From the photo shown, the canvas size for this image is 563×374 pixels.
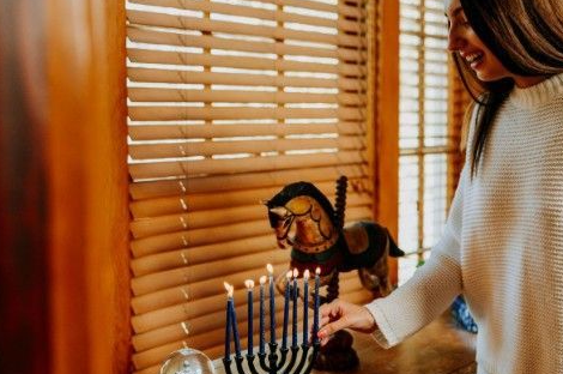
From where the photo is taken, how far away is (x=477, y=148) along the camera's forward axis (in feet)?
4.52

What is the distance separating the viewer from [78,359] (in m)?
0.32

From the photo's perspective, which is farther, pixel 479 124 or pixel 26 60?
pixel 479 124

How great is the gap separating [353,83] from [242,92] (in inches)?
17.6

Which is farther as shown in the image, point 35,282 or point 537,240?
point 537,240

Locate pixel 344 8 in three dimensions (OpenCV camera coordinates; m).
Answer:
(0.19, -0.54, 1.86)

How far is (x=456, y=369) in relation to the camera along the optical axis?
1592 mm

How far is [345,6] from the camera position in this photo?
6.15 feet

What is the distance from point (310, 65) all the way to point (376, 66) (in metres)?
0.31

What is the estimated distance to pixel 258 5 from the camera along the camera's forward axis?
5.50ft

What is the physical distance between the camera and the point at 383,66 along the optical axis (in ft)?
6.51

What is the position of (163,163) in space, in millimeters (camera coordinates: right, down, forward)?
(-282, -56, 1492)

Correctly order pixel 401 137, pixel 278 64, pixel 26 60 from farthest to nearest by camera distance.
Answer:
pixel 401 137
pixel 278 64
pixel 26 60

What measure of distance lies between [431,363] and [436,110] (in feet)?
3.35

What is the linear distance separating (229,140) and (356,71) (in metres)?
0.53

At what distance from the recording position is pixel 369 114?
1.97m

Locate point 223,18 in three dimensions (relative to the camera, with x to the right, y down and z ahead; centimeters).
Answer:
(-15, -45, 164)

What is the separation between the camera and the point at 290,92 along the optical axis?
173cm

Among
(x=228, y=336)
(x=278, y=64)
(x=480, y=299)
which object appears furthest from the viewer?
(x=278, y=64)

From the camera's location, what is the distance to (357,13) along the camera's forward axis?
190 centimetres

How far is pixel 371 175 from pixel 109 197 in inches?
35.9

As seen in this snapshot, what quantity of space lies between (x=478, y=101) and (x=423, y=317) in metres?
0.52

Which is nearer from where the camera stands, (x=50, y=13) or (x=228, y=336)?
(x=50, y=13)
